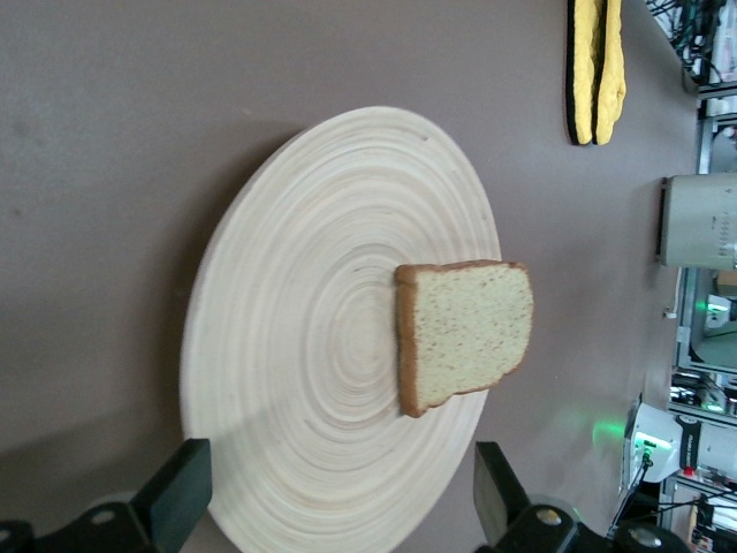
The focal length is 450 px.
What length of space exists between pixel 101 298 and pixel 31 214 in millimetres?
43

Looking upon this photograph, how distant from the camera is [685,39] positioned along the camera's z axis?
122.4 cm

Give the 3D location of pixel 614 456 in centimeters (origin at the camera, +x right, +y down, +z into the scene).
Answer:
(58.6, 42.4, 107.0)

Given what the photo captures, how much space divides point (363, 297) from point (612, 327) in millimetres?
799

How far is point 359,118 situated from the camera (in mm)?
247

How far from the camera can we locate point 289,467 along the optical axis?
0.856 ft

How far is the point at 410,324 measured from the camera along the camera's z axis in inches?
12.92

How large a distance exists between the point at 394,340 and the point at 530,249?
290 millimetres

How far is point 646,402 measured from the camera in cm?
132.7

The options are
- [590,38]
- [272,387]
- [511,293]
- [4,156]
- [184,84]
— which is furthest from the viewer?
[590,38]

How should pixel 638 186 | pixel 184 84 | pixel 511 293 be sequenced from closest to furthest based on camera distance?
pixel 184 84
pixel 511 293
pixel 638 186

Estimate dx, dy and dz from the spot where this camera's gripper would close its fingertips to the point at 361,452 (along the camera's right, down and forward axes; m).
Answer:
(0.003, 0.058, 0.150)

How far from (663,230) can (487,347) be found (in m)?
1.106

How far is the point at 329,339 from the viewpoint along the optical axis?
288mm

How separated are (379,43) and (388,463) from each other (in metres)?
0.307

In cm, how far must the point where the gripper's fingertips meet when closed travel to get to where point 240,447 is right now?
8.6

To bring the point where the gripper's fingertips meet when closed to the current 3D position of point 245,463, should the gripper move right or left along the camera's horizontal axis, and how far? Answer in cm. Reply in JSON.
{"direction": "left", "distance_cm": 5.5}

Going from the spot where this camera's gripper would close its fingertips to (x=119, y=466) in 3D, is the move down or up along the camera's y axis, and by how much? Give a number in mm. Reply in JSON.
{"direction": "down", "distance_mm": 25}

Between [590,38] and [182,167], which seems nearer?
[182,167]

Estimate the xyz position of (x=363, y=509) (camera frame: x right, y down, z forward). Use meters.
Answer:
(-0.006, 0.160, 0.311)

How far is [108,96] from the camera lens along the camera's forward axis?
0.624 ft

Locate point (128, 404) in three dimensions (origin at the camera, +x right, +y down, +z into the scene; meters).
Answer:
(-0.115, 0.058, 0.209)

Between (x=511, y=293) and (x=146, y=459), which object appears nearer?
(x=146, y=459)

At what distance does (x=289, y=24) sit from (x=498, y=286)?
0.809ft

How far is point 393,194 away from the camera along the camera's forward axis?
30.4 centimetres

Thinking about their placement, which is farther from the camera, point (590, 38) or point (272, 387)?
point (590, 38)

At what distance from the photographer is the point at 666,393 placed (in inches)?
64.38
